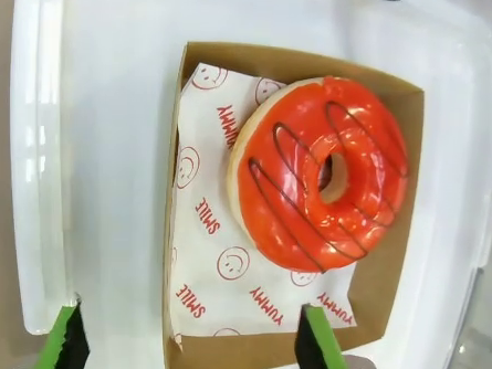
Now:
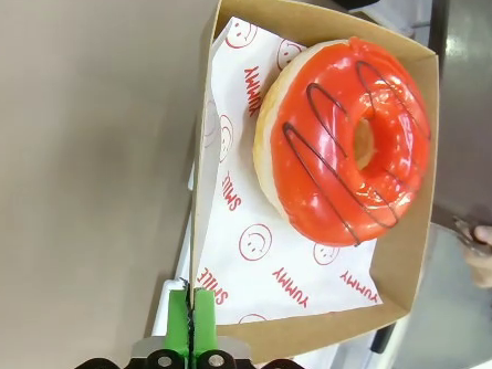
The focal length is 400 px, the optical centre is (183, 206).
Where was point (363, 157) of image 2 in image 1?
moved
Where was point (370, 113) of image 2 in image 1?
moved
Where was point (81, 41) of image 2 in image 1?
out of view
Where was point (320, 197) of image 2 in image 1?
moved
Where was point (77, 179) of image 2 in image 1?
out of view
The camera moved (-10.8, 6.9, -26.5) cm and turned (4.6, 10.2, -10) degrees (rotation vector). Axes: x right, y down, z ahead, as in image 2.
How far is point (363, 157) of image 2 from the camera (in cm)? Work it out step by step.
Match in image 1: it moved, so can't triangulate
Depth: about 15.9 cm
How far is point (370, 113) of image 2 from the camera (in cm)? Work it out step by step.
Match in image 1: it moved, so can't triangulate
Depth: about 14.8 cm
